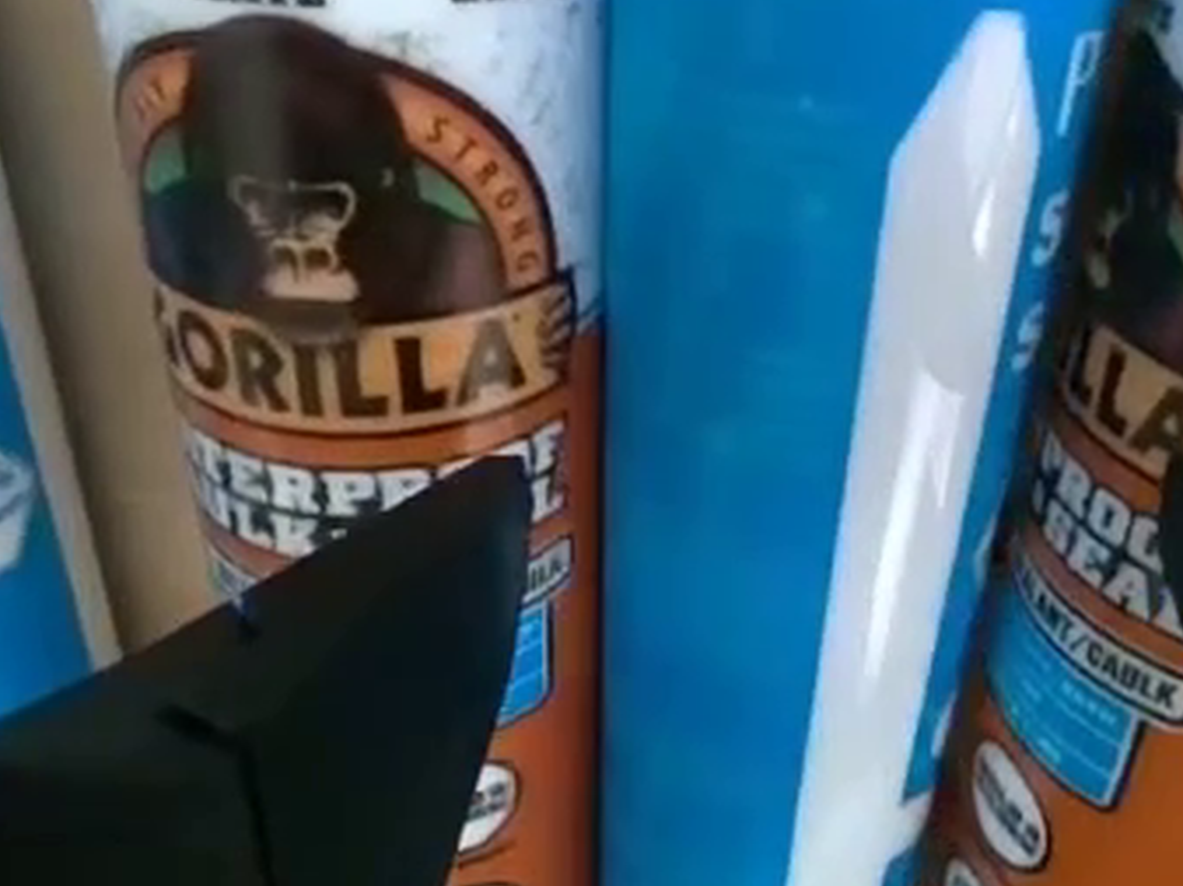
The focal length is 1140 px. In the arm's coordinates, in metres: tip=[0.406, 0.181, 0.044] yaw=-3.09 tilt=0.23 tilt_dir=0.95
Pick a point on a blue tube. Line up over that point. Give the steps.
Blue tube: pixel (848, 372)
Spot straight below the gripper: (868, 489)
Offset right in the picture ≈ -0.002 m
Offset up in the picture ≈ 0.013 m
Picture right, in the arm's axes = (cos(yaw), sin(yaw)) = (cos(-3.09), sin(-3.09)) = (-0.999, -0.052)
Picture up, in the arm's axes = (-sin(yaw), cos(yaw)) = (0.052, -0.999)
Move = offset right · picture right + offset up · picture up = -0.002 · (-0.999, -0.052) + 0.013 · (0.052, -0.999) = (0.003, -0.013) m
Goal = tip + move = (0.406, 0.181) + (0.003, -0.013) = (0.409, 0.168) m
Distance to move = √(0.003² + (-0.013)²) = 0.013 m
Lined up before moving (within 0.02 m)? 0.013 < 0.02, so yes
